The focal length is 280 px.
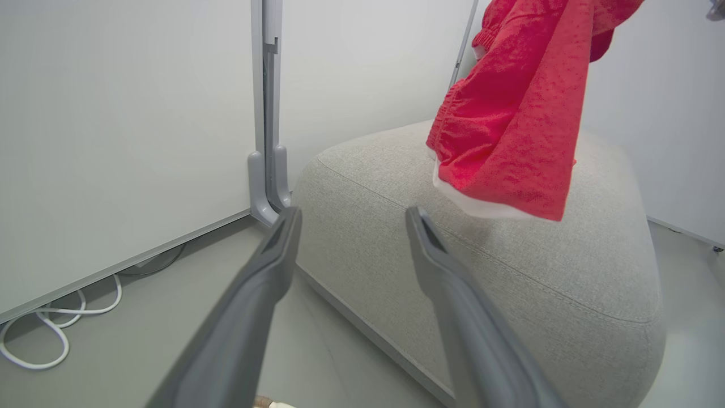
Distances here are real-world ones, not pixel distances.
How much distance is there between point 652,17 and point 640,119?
1.124ft

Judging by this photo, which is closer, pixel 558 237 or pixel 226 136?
pixel 558 237

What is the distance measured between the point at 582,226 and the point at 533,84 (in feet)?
0.846

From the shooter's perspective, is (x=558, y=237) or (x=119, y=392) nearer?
(x=558, y=237)

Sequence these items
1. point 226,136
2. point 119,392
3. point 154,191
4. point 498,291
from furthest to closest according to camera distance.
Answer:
point 226,136 > point 154,191 > point 119,392 > point 498,291

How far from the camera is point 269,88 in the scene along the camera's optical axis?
2.202ft

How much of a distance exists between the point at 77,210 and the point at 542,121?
2.224ft

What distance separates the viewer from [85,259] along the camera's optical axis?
0.493 metres

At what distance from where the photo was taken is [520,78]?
0.216 meters

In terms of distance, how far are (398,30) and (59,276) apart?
1.075 metres

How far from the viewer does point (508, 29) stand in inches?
8.35

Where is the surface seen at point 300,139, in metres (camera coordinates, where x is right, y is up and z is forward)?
(-0.184, 0.168, 0.813)

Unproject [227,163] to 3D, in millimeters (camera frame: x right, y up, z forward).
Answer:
(-323, 78, 656)

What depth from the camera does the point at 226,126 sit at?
612 millimetres

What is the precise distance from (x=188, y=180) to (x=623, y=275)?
74.7cm

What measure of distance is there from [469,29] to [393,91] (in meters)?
0.590

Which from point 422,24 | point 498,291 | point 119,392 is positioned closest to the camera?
point 498,291

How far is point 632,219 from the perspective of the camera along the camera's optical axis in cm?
41.4

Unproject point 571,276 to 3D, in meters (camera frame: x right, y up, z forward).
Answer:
(0.228, -0.088, 0.296)

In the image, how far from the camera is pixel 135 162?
0.497m

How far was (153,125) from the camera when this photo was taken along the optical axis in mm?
498

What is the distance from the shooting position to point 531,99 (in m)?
0.203

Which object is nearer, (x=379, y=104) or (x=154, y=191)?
(x=154, y=191)
